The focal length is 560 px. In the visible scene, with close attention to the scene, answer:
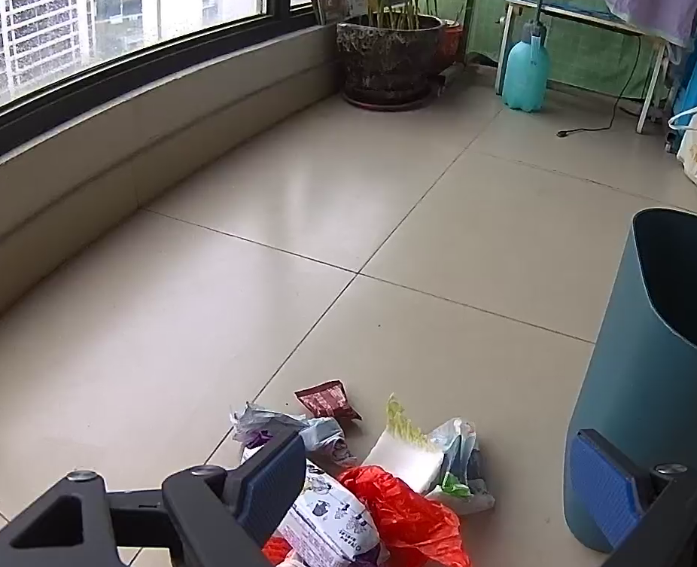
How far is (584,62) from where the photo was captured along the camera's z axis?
149.6 centimetres

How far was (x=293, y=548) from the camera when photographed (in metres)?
0.430

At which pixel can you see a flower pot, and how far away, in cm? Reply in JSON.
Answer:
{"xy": [389, 56], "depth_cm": 130.1}

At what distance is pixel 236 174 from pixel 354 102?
19.07 inches

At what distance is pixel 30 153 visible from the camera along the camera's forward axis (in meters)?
0.721

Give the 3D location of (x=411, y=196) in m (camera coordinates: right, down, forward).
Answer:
(0.115, -0.163, 1.031)

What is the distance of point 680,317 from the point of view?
46.8 cm

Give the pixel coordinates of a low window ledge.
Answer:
[69, 196]

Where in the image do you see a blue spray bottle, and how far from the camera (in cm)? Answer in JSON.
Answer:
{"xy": [526, 71], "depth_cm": 139.1}

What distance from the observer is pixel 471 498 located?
1.611ft

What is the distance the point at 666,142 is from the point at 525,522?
4.062 feet

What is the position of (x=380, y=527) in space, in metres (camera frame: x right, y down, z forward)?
(0.022, 0.205, 0.442)

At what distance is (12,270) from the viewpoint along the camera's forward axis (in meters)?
0.743

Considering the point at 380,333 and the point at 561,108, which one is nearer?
the point at 380,333

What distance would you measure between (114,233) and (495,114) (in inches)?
40.10

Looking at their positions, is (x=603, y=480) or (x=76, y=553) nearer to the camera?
(x=76, y=553)

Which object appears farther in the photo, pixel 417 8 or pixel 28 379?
pixel 417 8

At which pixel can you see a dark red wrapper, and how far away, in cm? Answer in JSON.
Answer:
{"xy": [329, 399], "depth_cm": 61.1}

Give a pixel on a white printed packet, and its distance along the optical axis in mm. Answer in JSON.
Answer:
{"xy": [333, 519], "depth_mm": 420}

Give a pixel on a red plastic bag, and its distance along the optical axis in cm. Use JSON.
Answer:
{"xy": [415, 519], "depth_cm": 44.0}

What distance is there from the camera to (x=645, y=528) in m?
0.069

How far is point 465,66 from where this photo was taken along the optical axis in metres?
1.628

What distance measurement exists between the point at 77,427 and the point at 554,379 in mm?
578
